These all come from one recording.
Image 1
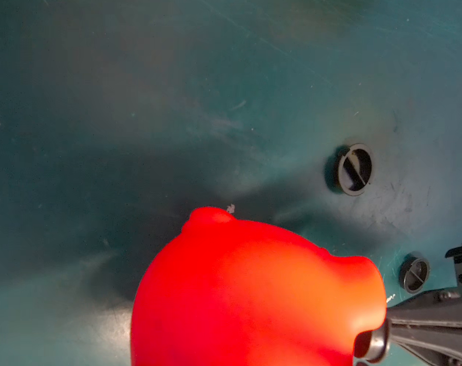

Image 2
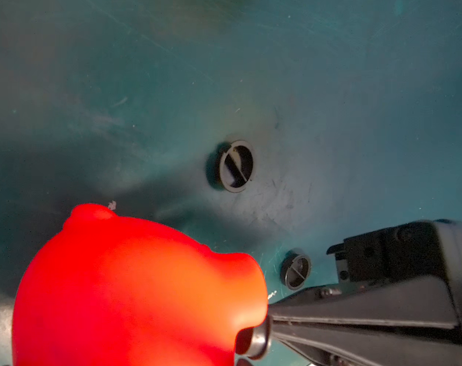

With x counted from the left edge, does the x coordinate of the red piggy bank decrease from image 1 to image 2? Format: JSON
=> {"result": "yes"}
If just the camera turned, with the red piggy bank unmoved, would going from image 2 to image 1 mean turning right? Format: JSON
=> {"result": "no"}
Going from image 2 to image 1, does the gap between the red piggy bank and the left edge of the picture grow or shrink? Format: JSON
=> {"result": "grow"}
